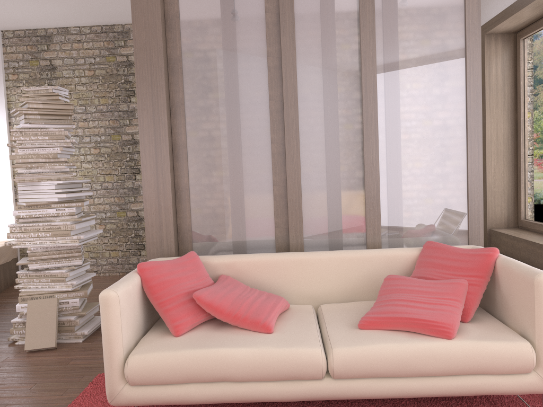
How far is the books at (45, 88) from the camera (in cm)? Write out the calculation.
Edge pixels: (21, 88), (68, 89)
Actual span ≈ 39.4 cm
Span in pixels = √((68 - 21)² + (89 - 88)²) = 47 px
Focal length ≈ 470 px
Distance = focal length · actual span / span in pixels = 470 · 39.4 / 47 = 394.0 cm
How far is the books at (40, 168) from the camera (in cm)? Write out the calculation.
Edge pixels: (13, 170), (75, 168)
Actual span ≈ 52.2 cm
Span in pixels = √((75 - 13)² + (170 - 168)²) = 62 px
Distance = focal length · actual span / span in pixels = 470 · 52.2 / 62 = 395.7 cm
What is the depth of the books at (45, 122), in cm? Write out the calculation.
Edge pixels: (19, 121), (72, 122)
Actual span ≈ 45.3 cm
Span in pixels = √((72 - 19)² + (122 - 121)²) = 53 px
Distance = focal length · actual span / span in pixels = 470 · 45.3 / 53 = 401.7 cm
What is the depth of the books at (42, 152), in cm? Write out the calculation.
Edge pixels: (12, 152), (73, 152)
Actual span ≈ 51.6 cm
Span in pixels = 73 - 12 = 61 px
Distance = focal length · actual span / span in pixels = 470 · 51.6 / 61 = 397.6 cm
